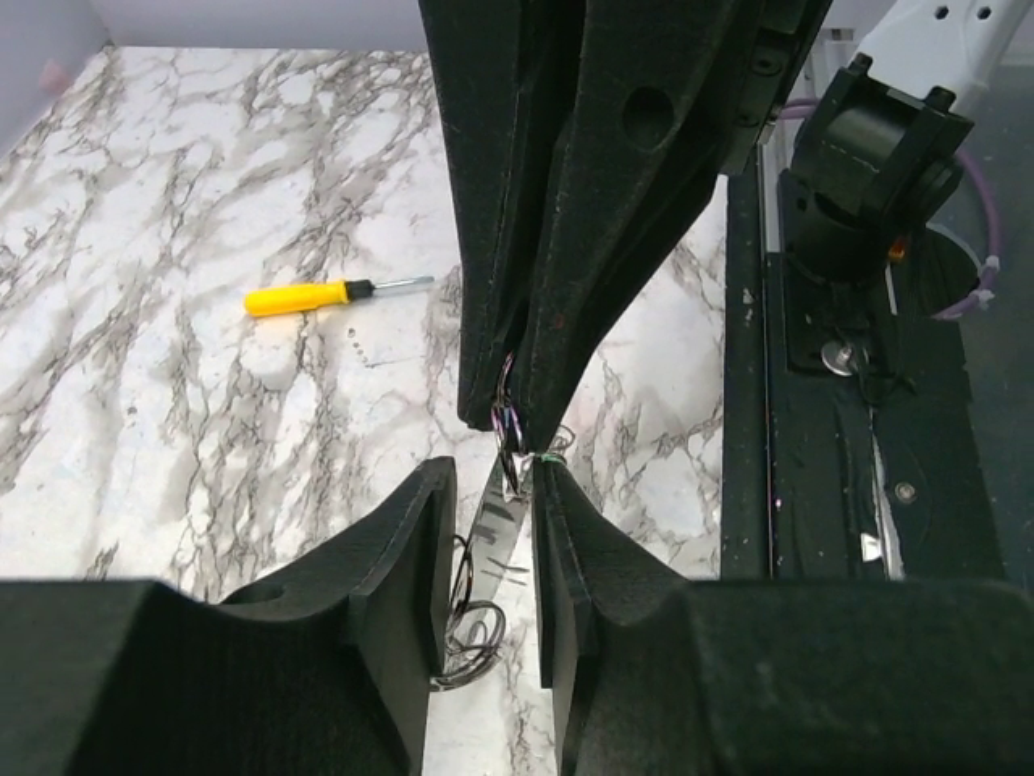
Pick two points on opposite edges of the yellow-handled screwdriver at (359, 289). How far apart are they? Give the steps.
Real size ≈ 14.5 cm
Endpoints: (244, 305), (433, 280)
Size in pixels = √((433 − 244)² + (305 − 280)²) = 191 px
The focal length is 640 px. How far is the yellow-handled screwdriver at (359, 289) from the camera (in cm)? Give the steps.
Distance = focal length × real size ÷ size in pixels = 640 × 14.5 ÷ 191 = 48.6 cm
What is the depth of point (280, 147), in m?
0.603
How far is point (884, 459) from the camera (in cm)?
39.0
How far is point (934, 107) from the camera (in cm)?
32.7
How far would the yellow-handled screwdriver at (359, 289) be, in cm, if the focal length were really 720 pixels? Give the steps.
Distance = focal length × real size ÷ size in pixels = 720 × 14.5 ÷ 191 = 54.7 cm
